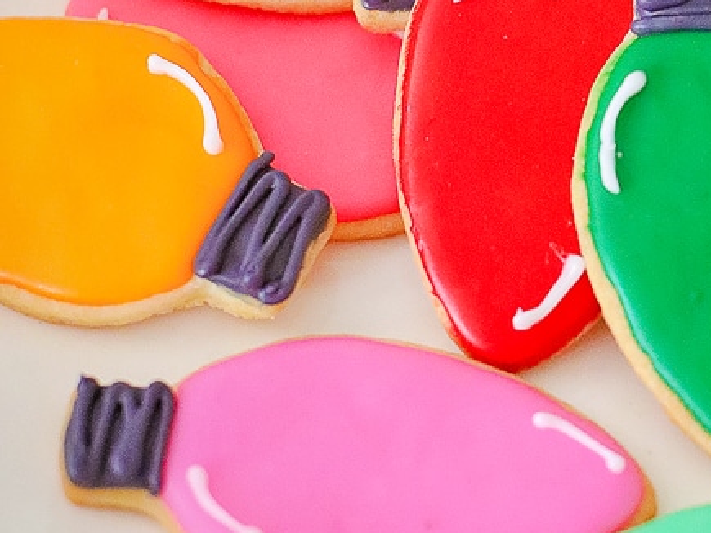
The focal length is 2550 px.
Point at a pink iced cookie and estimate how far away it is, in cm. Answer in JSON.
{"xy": [357, 474], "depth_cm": 37.6}
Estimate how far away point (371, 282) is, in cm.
41.1
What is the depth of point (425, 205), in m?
0.402
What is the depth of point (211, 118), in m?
0.413
